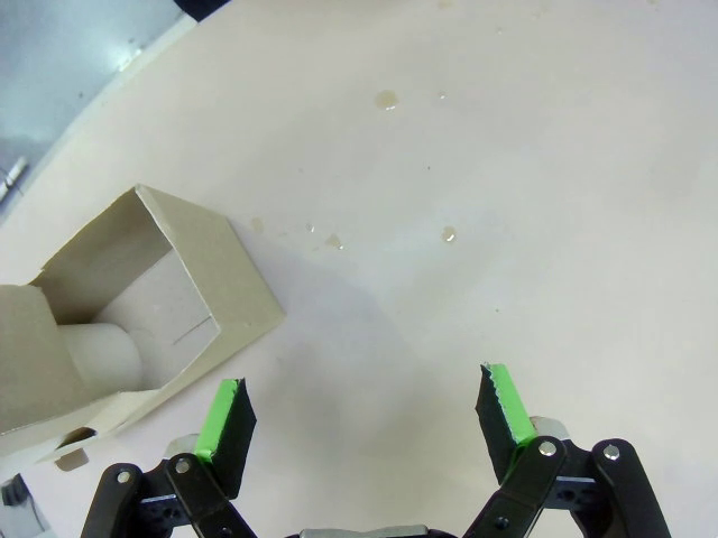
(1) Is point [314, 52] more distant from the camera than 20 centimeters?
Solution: yes
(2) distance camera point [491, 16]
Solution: The camera is separated from point [491, 16] by 24 centimeters.
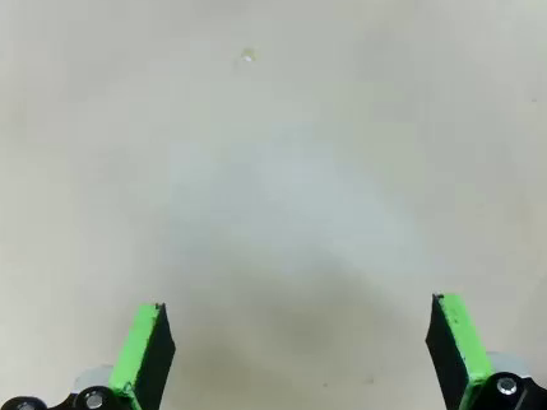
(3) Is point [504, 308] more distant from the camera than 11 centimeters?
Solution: yes
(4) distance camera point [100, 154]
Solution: The camera is separated from point [100, 154] by 24 centimeters.
